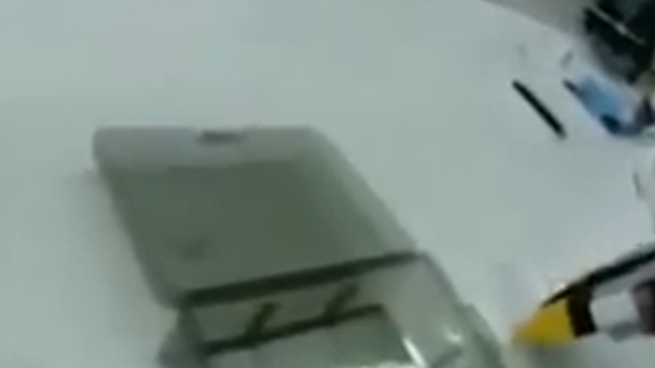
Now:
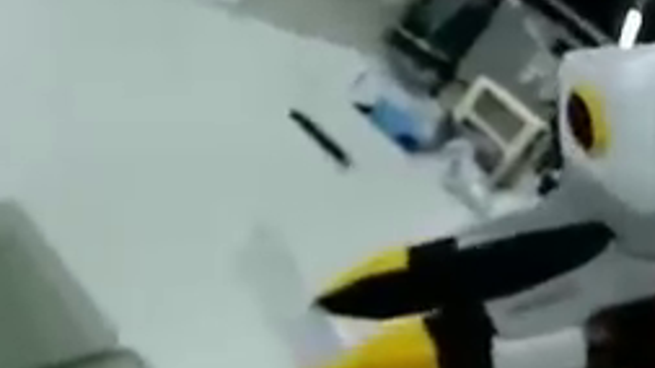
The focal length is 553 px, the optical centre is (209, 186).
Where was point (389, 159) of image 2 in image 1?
[597, 137]
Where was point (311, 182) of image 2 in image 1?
[539, 149]
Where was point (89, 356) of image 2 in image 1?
[393, 256]
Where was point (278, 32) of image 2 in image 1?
[491, 7]
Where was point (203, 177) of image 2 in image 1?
[449, 131]
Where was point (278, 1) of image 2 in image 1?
out of view
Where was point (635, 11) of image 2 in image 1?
out of view
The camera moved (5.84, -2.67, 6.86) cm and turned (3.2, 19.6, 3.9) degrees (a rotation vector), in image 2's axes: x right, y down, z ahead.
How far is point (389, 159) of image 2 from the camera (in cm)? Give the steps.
Match in image 1: (597, 137)
Lens distortion: too large to triangulate
Depth by eye: about 88.2 cm
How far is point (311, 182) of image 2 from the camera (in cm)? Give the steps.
Match in image 1: (539, 149)
Lens distortion: too large to triangulate
Depth by eye: about 63.7 cm
